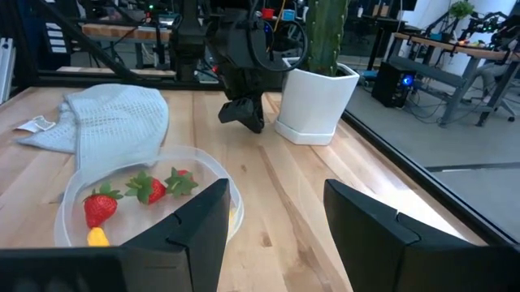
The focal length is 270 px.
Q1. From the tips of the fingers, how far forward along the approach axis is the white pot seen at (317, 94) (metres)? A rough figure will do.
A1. 0.34 metres

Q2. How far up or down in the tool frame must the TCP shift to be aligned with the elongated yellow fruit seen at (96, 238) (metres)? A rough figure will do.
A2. 0.11 metres down

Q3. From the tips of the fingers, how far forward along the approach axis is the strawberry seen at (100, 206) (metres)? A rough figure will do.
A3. 0.14 metres

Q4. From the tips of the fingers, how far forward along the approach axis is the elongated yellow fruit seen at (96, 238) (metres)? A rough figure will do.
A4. 0.10 metres

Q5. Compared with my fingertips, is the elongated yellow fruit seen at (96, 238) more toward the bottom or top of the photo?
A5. bottom

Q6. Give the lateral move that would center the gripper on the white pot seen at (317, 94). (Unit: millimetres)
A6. 85 millimetres to the right

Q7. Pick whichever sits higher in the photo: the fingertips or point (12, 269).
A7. the fingertips

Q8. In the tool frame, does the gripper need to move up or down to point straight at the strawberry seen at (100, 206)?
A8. down

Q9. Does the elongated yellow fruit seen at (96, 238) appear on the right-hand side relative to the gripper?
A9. no

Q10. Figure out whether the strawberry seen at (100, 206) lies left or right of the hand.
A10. left

